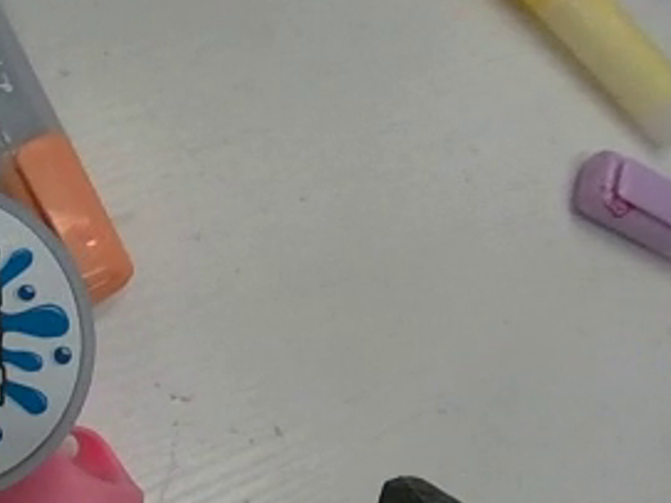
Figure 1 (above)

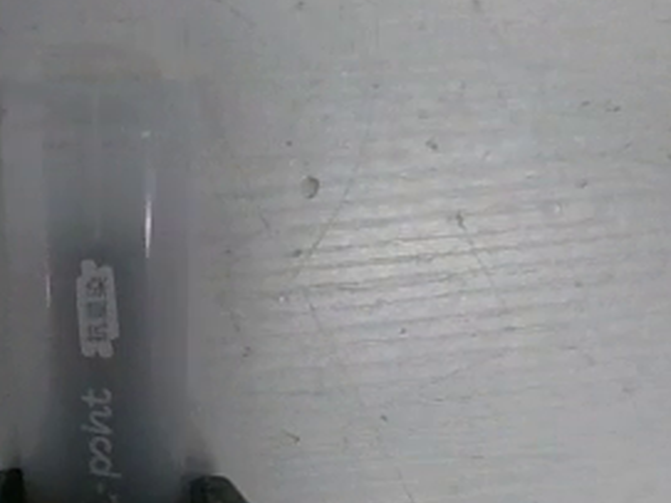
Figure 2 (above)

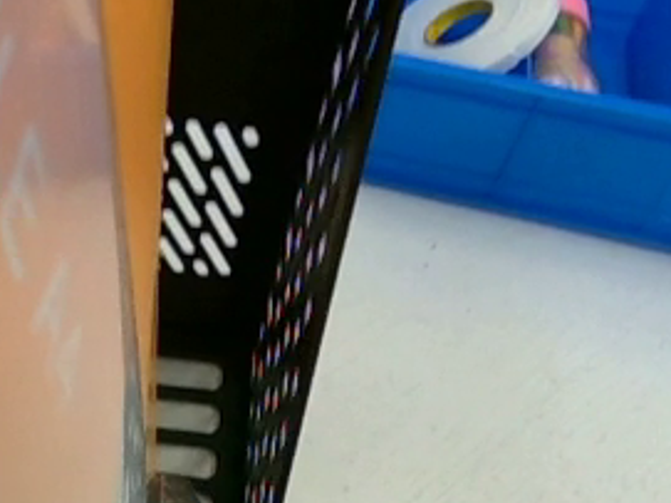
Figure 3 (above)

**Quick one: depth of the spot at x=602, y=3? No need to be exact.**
Looking through the camera, the spot at x=602, y=3 is about 68cm away.

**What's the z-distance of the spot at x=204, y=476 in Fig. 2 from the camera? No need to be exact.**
The scene depth at the spot at x=204, y=476 in Fig. 2 is 15cm.

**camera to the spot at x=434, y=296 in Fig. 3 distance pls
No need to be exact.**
The photo places the spot at x=434, y=296 in Fig. 3 at a depth of 53cm.

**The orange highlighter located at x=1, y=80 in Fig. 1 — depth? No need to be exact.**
The orange highlighter located at x=1, y=80 in Fig. 1 sits 25cm from the camera.

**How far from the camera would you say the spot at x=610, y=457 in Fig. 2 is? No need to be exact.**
The range from the camera to the spot at x=610, y=457 in Fig. 2 is 16cm.

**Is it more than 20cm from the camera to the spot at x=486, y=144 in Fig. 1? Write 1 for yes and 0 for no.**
1

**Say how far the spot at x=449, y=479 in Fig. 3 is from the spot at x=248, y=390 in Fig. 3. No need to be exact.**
The 3D distance between the spot at x=449, y=479 in Fig. 3 and the spot at x=248, y=390 in Fig. 3 comes to 10cm.

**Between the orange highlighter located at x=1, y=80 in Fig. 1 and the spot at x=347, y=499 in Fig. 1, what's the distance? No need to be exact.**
Between the orange highlighter located at x=1, y=80 in Fig. 1 and the spot at x=347, y=499 in Fig. 1, the distance is 16cm.

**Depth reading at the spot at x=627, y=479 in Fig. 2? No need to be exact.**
Seen from the camera, the spot at x=627, y=479 in Fig. 2 lies at a depth of 16cm.

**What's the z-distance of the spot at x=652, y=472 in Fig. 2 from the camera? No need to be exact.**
Seen from the camera, the spot at x=652, y=472 in Fig. 2 lies at a depth of 16cm.

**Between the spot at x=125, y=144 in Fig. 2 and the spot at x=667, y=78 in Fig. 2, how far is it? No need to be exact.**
The distance from the spot at x=667, y=78 in Fig. 2 to the spot at x=125, y=144 in Fig. 2 is 7cm.

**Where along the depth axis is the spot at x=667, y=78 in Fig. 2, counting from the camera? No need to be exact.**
The range from the camera to the spot at x=667, y=78 in Fig. 2 is 14cm.

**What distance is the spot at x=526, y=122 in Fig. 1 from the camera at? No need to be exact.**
In camera coordinates, the spot at x=526, y=122 in Fig. 1 has a depth of 36cm.

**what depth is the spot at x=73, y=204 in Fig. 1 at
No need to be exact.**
The z-distance from the camera to the spot at x=73, y=204 in Fig. 1 is 25cm.

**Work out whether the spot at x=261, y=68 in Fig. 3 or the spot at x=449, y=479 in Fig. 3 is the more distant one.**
Of the spot at x=261, y=68 in Fig. 3 and the spot at x=449, y=479 in Fig. 3, the more remote from the camera is the spot at x=449, y=479 in Fig. 3.

